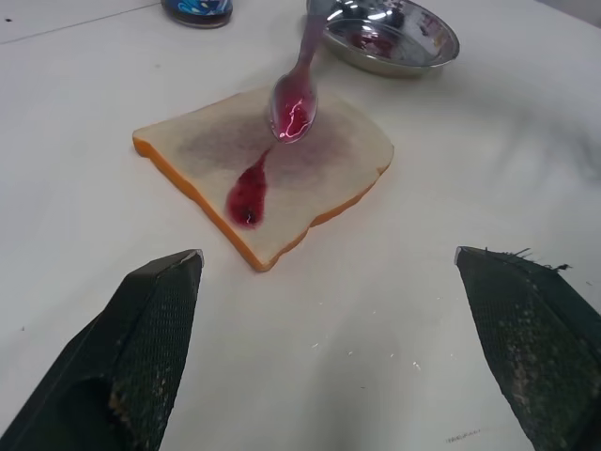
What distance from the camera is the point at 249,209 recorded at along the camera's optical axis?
0.186 metres

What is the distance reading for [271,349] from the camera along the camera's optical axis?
0.509 feet

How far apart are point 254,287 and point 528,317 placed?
0.119m

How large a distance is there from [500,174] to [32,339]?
0.946 feet

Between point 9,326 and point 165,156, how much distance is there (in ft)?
0.334

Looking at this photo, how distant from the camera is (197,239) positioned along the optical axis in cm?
18.0

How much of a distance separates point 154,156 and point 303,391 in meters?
0.141

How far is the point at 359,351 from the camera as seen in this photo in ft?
0.533

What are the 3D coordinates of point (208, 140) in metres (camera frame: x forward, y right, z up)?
(0.208, -0.052, 0.050)

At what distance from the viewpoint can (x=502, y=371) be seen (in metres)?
0.080

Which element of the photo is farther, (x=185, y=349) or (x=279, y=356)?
(x=279, y=356)

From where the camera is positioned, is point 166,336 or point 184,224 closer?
point 166,336

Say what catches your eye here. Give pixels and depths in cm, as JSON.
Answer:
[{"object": "jam blob", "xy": [246, 196], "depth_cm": 18.9}, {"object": "metal bowl", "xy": [394, 32], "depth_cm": 35.9}]

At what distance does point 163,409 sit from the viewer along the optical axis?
0.236ft

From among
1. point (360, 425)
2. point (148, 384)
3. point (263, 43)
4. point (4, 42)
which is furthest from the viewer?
point (263, 43)

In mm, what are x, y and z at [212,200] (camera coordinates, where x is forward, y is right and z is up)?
(184, -44, 14)

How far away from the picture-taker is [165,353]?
0.074 m

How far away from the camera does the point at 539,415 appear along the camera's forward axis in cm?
6.8
